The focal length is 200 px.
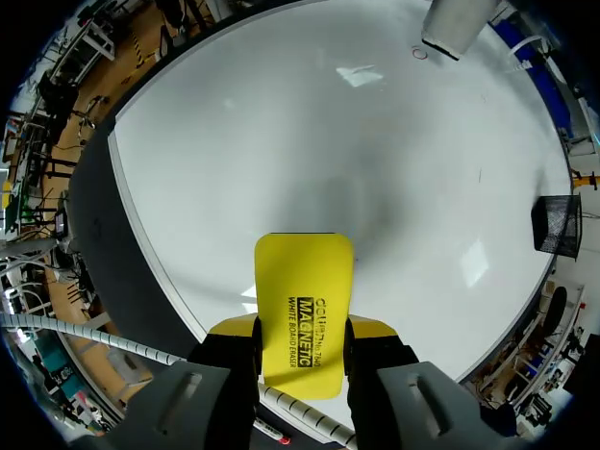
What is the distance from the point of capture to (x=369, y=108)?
0.152 meters

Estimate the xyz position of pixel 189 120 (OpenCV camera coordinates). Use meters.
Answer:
(-0.106, -0.101, 0.156)

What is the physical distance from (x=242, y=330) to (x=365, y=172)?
142 mm

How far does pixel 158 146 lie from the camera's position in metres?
0.158

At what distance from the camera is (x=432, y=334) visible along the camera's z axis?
0.161 meters

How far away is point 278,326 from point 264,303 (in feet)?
0.048

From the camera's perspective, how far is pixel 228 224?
16.0 centimetres

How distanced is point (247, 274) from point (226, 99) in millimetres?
161

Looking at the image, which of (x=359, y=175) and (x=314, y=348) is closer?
(x=314, y=348)

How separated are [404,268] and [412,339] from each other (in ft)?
0.278

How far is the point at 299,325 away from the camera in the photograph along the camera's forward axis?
95mm

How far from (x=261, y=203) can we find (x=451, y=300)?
213mm

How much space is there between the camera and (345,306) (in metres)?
0.093

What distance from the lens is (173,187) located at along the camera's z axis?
0.160m

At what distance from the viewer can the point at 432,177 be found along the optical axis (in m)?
0.153

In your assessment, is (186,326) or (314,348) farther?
(186,326)

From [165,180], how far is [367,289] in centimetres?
21.0

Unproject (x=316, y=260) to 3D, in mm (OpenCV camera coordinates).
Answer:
(8, 17, 96)

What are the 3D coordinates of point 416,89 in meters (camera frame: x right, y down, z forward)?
(0.119, -0.140, 0.149)

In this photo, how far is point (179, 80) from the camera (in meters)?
0.154
